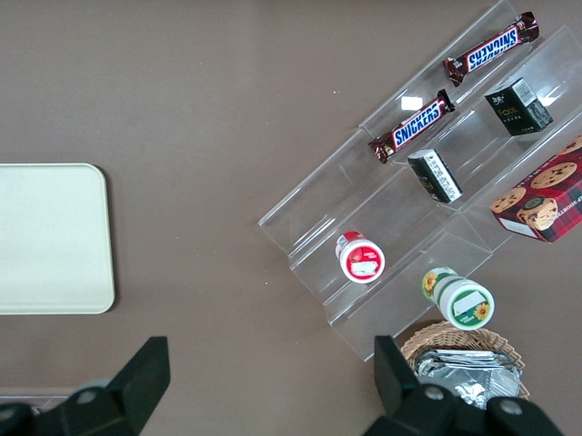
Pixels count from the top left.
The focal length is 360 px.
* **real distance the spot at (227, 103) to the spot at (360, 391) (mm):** 560
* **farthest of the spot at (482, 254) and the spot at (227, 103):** spot at (227, 103)
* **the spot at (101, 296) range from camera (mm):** 639
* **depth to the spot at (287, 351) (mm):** 651
